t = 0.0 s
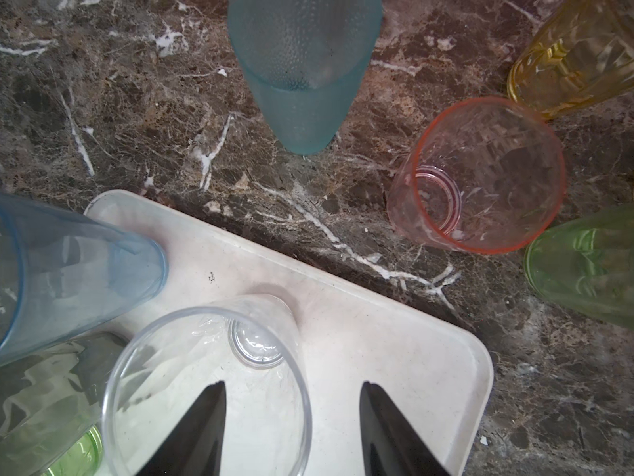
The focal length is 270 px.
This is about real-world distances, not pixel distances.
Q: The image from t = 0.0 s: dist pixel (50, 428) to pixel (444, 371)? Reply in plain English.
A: Straight line: 28.5 cm.
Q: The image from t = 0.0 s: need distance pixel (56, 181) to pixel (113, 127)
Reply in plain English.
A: Just about 7.6 cm.
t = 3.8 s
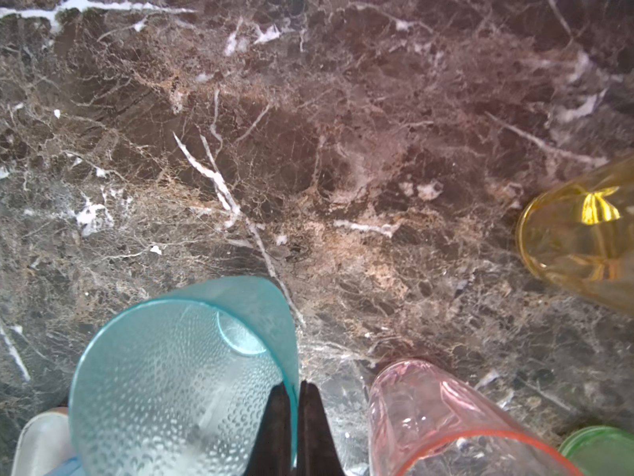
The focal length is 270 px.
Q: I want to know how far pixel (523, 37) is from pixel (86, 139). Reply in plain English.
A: About 32.8 cm, straight-line.
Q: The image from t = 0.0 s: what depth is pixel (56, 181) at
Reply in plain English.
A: It's about 24.1 cm away.
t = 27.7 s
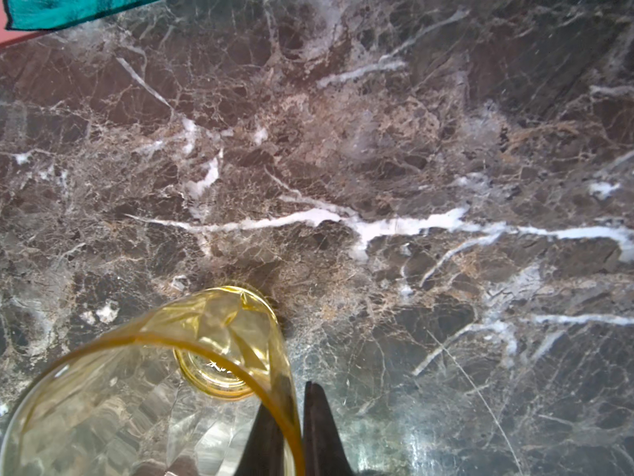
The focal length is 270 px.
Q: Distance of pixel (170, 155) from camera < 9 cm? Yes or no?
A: No
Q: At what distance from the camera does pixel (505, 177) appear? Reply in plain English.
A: Roughly 15.3 cm.
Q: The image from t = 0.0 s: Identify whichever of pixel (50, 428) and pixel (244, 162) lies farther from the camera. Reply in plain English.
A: Pixel (244, 162) is the farther one.
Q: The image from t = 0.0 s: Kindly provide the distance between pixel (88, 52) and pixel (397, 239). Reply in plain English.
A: Somewhere around 34.8 cm.
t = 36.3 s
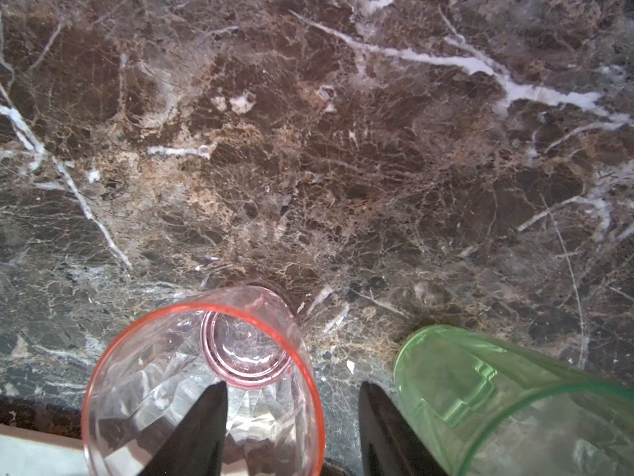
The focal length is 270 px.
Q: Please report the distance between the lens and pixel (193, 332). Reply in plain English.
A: The depth is 16.9 cm.
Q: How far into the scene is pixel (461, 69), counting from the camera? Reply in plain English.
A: Depth: 18.1 cm.
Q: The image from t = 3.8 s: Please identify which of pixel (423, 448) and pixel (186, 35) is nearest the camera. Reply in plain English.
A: Pixel (423, 448) is nearer.
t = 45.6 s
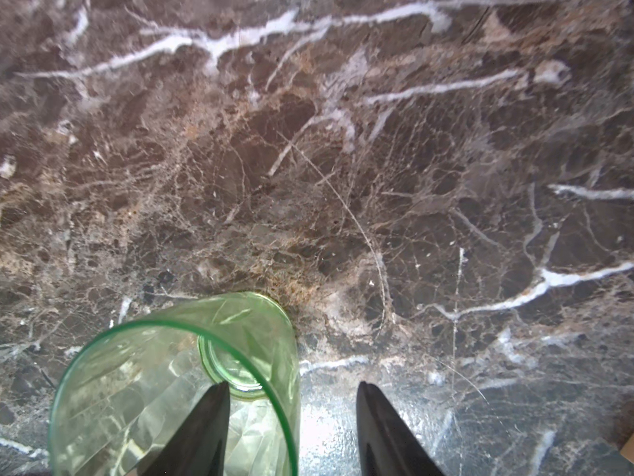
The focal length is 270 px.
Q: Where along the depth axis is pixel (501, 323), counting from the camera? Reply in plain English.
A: Roughly 16.2 cm from the viewpoint.
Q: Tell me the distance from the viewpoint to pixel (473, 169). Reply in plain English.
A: It's 16.0 cm away.
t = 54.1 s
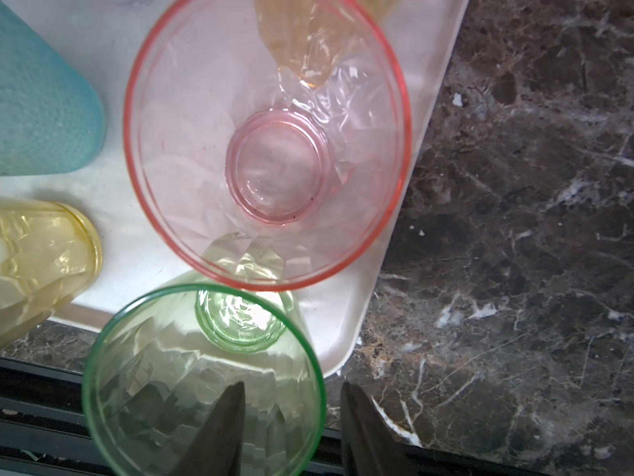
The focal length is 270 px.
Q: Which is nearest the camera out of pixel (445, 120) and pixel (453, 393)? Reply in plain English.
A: Pixel (445, 120), by the look of it.
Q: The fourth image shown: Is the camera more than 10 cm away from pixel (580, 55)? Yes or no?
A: Yes
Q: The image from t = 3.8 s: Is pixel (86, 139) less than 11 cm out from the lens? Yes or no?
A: No
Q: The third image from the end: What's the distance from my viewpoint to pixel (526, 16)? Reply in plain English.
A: It's 18.3 cm away.
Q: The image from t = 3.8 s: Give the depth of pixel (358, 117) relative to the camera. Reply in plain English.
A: Around 19.9 cm.
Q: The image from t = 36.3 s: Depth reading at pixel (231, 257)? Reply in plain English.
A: It's about 17.3 cm away.
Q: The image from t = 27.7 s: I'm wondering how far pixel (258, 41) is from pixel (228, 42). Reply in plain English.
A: It comes to 1.8 cm.
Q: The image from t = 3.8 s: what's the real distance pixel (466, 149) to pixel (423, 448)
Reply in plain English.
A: It comes to 17.3 cm.
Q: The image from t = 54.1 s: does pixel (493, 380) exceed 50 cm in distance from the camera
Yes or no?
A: No
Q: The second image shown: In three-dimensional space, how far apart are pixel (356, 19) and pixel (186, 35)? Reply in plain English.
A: It comes to 12.8 cm.
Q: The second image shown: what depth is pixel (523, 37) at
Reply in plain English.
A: 19.9 cm from the camera.
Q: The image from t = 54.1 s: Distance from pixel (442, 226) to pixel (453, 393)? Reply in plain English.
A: They're about 11.9 cm apart.
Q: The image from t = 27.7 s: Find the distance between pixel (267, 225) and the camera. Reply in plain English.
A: 15.6 cm, roughly.
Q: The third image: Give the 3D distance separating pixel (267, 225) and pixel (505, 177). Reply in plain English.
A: It's about 13.0 cm.
